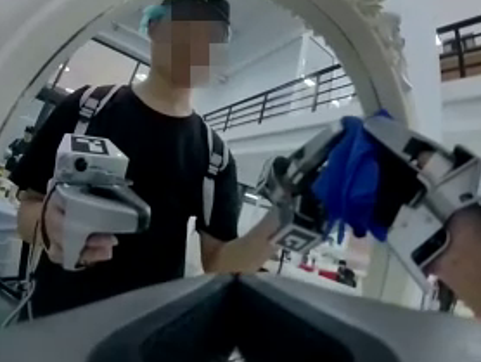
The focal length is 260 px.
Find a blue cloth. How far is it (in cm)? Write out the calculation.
Location: (346, 187)
Edge pixels: (314, 185), (378, 177)
Size in pixels = sqrt((378 - 314)^2 + (185 - 177)^2) = 64 px
Physical size ≈ 6.9 cm
Distance from the camera = focal length * physical size / size in pixels = 260 * 6.9 / 64 = 28.0 cm
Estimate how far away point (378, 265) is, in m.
0.328
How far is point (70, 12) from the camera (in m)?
0.124
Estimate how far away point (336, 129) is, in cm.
31.5
